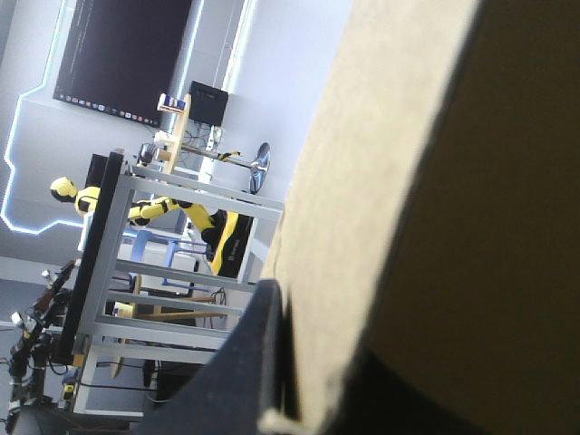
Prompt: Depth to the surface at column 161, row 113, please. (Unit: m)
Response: 5.56 m.

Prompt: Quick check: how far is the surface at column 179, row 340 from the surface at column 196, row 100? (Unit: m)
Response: 4.21 m.

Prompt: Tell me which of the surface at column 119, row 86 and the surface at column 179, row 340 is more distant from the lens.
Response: The surface at column 119, row 86.

